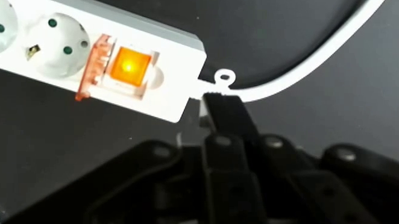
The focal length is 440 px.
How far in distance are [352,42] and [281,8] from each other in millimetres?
56

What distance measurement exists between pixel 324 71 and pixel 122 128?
14.6 centimetres

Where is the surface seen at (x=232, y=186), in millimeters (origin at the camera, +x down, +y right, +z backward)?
(17, 7, -102)

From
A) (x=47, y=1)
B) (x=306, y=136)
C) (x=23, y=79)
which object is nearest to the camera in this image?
(x=47, y=1)

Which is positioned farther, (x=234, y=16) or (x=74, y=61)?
(x=234, y=16)

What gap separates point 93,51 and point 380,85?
0.678 ft

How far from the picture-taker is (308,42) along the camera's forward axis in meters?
0.30

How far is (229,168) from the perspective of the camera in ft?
0.38

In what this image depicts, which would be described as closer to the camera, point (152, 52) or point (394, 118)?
point (152, 52)

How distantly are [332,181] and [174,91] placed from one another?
0.542 ft

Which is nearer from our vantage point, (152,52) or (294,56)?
(152,52)

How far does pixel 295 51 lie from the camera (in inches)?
12.07

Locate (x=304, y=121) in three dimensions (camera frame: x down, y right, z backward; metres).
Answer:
(0.006, 0.074, -0.333)

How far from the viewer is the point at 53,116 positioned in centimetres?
30.2

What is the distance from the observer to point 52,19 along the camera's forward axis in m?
0.25

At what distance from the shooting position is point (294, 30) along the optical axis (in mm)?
300

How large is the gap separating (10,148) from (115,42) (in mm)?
125

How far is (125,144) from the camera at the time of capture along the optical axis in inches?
12.60

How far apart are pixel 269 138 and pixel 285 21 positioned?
179 millimetres

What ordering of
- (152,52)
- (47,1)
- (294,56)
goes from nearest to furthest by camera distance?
(47,1), (152,52), (294,56)

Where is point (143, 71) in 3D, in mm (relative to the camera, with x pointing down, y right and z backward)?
(-24, -33, -259)

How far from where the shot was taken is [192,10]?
0.930 ft

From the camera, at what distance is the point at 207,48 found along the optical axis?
29.7 cm
